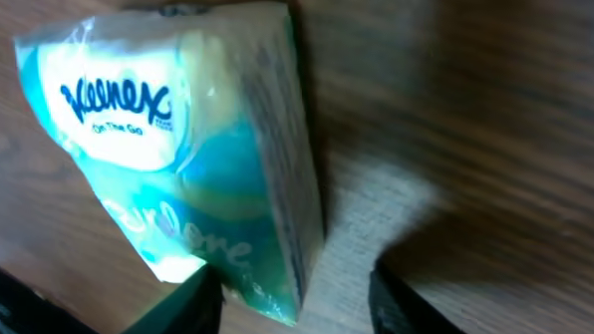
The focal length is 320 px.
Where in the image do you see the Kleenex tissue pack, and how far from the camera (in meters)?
(182, 154), 0.062 meters

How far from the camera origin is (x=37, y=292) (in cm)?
28.0

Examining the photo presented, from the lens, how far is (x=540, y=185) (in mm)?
64

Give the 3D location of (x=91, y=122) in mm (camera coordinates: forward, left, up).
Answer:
(67, 43, 9)

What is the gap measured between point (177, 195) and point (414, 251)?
0.062 metres

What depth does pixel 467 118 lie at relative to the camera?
0.063 metres

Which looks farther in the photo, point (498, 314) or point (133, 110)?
point (498, 314)

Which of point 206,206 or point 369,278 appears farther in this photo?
point 369,278

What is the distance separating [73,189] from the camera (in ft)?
0.497

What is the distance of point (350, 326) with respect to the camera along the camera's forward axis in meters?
0.117

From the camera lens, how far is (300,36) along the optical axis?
2.69 inches

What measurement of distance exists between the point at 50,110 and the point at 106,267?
0.148 m

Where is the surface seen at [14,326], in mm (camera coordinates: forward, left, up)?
(264, 229, -129)

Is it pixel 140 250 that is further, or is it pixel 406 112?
pixel 140 250

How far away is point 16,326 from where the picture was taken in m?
0.264

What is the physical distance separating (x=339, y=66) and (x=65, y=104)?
0.058 m

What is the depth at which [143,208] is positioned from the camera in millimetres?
77

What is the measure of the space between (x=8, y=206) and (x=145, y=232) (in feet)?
0.598
